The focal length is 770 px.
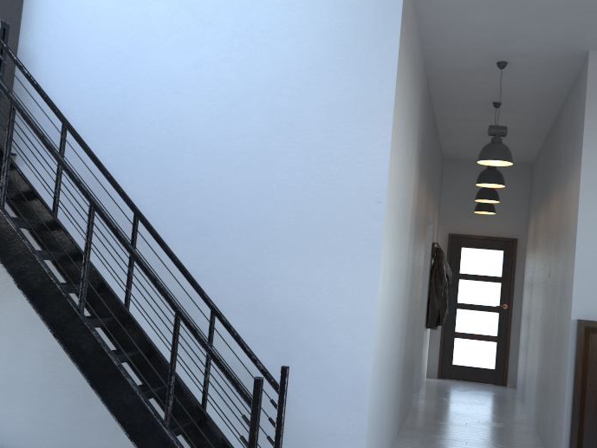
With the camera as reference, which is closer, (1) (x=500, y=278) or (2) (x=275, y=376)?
(2) (x=275, y=376)

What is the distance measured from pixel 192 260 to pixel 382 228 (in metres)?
1.22

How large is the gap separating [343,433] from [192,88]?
92.8 inches

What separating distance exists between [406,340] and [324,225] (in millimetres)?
2775

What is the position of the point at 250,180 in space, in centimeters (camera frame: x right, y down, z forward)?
(-30, -27, 482)

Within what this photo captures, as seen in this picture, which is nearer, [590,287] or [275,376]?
[275,376]

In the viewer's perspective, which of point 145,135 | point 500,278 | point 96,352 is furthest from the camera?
point 500,278

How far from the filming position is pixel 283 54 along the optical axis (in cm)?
485

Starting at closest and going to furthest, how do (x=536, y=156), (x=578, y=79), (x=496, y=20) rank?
1. (x=496, y=20)
2. (x=578, y=79)
3. (x=536, y=156)

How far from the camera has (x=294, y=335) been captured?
468 centimetres

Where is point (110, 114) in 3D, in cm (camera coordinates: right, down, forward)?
(-124, -72, 507)

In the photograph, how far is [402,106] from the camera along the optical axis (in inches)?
203

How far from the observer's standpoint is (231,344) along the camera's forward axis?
4760 mm

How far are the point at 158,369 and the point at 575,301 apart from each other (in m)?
3.24

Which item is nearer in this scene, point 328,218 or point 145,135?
point 328,218

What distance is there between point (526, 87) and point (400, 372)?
2.92 metres

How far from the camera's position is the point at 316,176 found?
473cm

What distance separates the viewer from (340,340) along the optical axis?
15.1ft

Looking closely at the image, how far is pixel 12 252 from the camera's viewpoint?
4.19 meters

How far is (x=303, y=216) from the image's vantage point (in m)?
4.73

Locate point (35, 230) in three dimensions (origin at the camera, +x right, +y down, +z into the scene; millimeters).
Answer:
(-1640, 38, 4789)

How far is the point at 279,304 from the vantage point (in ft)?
15.5

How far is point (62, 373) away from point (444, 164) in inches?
317
